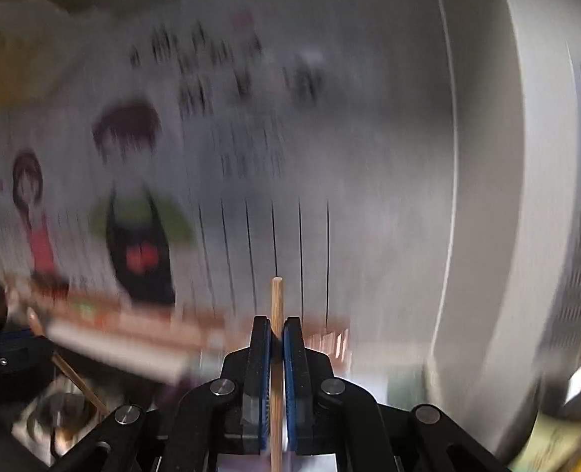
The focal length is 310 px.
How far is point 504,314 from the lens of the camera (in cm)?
22.8

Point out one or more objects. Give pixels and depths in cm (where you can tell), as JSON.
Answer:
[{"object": "grey wall column", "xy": [529, 207], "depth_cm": 19.7}, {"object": "thin wooden chopstick", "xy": [277, 302]}]

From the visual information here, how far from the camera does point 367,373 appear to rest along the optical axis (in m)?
0.49

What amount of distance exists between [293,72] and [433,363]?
0.50 meters

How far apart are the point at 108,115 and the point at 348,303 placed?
539mm

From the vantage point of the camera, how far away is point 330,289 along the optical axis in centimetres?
47.8

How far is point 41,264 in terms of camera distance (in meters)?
0.65

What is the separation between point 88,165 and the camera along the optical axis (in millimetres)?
509

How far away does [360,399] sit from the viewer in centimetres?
7.1

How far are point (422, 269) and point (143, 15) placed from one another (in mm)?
628

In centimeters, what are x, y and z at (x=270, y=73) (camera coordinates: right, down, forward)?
(-2.6, -23.0, 39.2)

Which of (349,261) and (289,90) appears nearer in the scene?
(289,90)

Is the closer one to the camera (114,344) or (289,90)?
(289,90)

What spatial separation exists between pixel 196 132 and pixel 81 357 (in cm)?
56.0

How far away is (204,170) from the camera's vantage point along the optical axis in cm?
46.0

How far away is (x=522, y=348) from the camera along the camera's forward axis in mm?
231

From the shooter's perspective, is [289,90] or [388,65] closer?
[388,65]

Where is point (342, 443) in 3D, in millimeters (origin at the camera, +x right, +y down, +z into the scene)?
(13, 50, 62)
